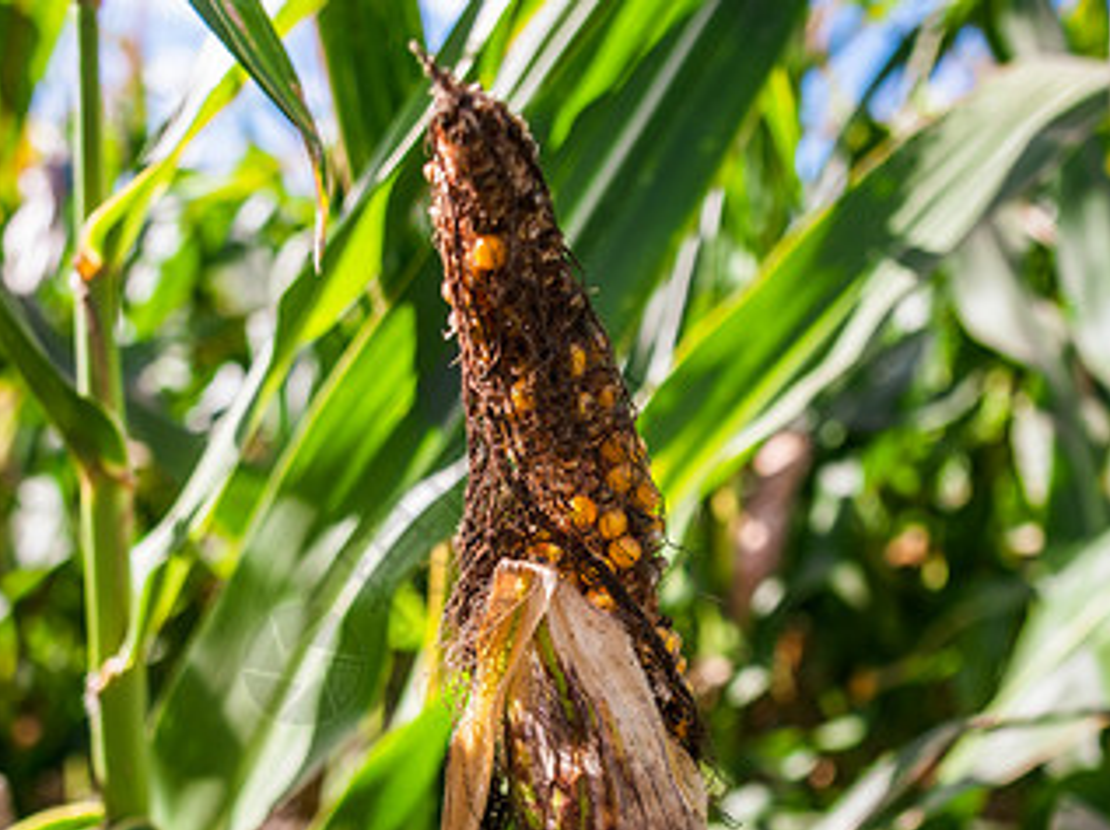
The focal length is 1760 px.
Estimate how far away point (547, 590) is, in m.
0.326
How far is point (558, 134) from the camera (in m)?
0.480
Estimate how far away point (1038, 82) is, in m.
0.522
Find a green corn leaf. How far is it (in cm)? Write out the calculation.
Location: (856, 271)
Edge pixels: (653, 464), (1097, 64)
Span in pixels = sqrt((1097 - 653)**2 + (464 - 64)**2) = 598 px
True span ~ 17.0 cm
Distance = focal length * true span / span in pixels = 1760 * 17.0 / 598 = 50.0 cm
